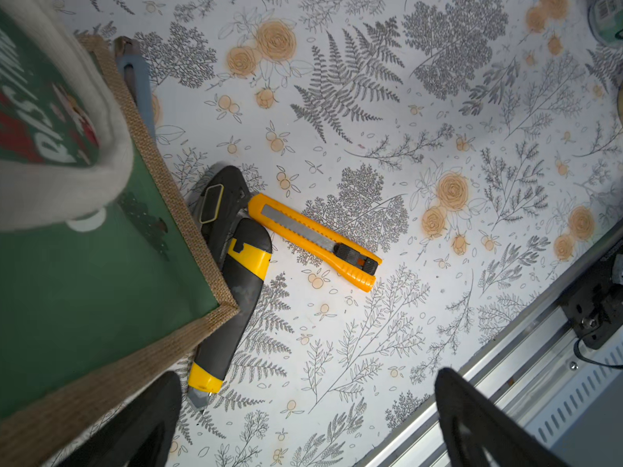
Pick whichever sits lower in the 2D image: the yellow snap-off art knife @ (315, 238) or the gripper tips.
In the 2D image, the gripper tips appear lower than the yellow snap-off art knife @ (315, 238).
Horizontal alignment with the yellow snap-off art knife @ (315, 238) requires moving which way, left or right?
Right for the yellow snap-off art knife @ (315, 238).
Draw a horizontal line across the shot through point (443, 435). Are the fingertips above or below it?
In the shot, the fingertips are above point (443, 435).
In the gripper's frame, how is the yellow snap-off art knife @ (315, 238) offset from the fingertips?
Move the gripper 1.1 cm to the right, 3.3 cm down and 16.4 cm forward.
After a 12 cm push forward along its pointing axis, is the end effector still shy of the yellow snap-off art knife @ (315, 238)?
Yes
